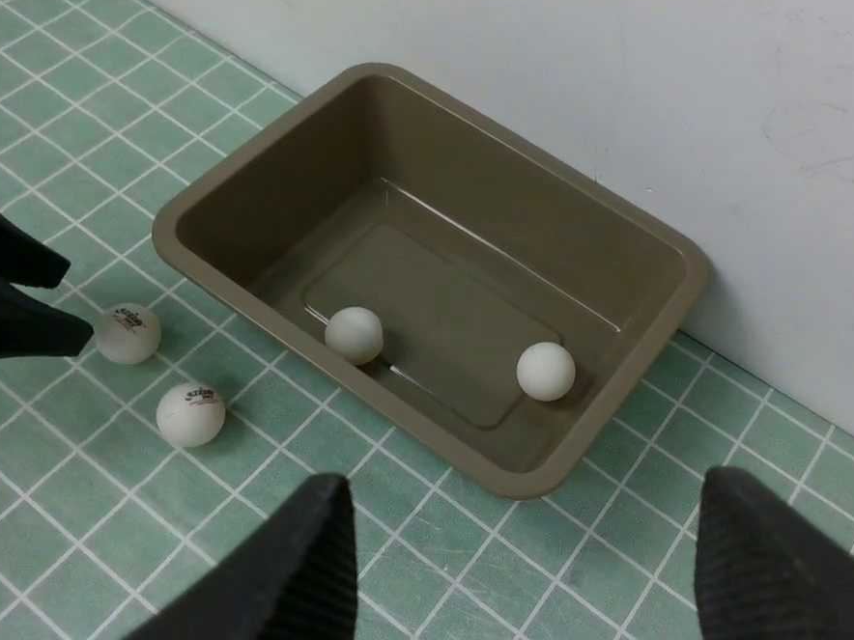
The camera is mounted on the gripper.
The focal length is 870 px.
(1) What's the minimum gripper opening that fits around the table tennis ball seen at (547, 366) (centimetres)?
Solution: Close to 4.0 centimetres.
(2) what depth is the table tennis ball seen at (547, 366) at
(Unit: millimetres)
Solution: Approximately 584 millimetres.
